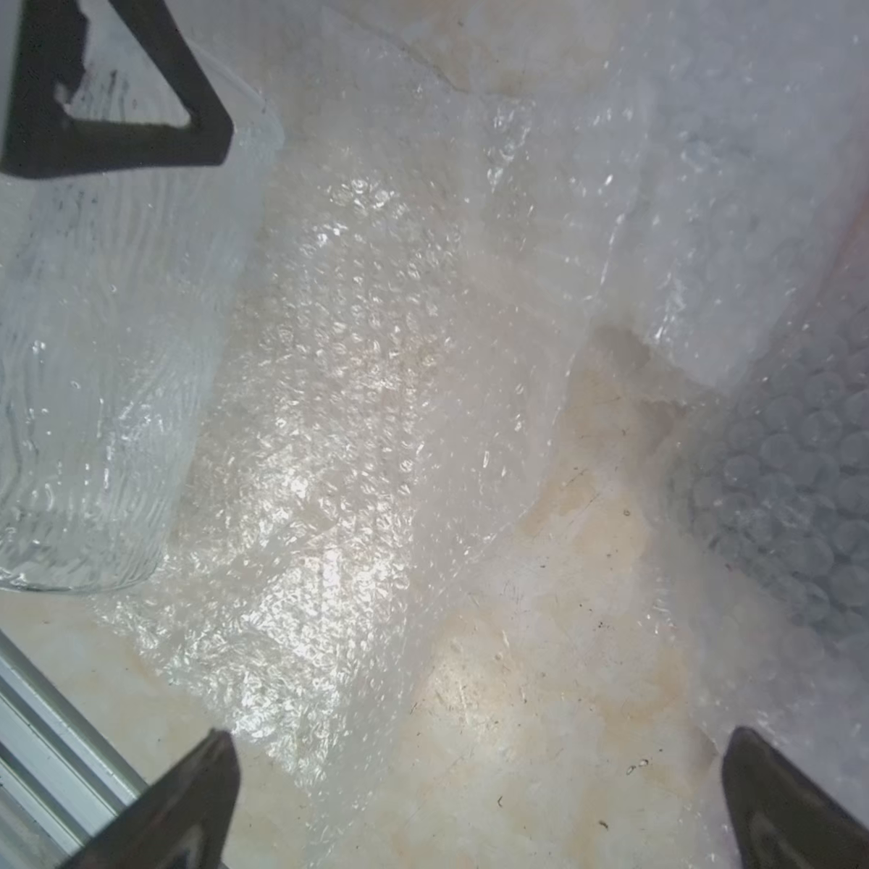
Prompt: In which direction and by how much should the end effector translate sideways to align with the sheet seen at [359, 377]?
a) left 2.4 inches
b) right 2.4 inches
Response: a) left 2.4 inches

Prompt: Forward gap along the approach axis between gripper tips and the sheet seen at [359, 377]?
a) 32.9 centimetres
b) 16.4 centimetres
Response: b) 16.4 centimetres

